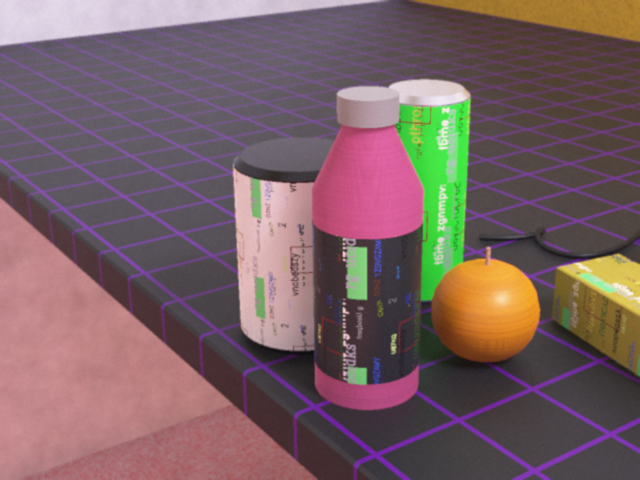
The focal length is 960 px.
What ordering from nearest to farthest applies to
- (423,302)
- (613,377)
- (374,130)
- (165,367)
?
(374,130) < (613,377) < (423,302) < (165,367)

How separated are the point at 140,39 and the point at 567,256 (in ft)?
3.223

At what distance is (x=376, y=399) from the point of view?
0.494m

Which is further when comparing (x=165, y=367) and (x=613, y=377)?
(x=165, y=367)

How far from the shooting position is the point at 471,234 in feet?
2.361

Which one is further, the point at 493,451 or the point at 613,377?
the point at 613,377

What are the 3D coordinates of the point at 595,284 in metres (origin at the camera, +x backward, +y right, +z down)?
(-0.550, 0.158, 0.025)

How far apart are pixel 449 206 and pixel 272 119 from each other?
480 mm

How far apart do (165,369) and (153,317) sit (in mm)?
1205

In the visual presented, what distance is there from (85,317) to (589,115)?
0.988 m

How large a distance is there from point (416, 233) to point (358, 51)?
0.941 m

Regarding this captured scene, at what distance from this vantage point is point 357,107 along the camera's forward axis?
0.451 metres

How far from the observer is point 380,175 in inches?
17.96

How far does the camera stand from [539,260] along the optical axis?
673 mm

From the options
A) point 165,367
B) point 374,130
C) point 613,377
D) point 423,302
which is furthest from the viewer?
point 165,367

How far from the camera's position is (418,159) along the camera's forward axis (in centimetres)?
57.0

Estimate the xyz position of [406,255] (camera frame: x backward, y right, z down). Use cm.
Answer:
(-47.1, 4.2, 0.8)

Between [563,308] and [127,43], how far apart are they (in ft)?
3.410

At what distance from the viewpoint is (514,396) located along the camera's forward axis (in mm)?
507

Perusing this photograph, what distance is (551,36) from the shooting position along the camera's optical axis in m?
1.465

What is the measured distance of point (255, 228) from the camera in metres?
0.527

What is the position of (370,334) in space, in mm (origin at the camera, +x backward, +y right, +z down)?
(-480, 25, 47)

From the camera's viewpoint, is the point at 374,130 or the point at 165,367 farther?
the point at 165,367
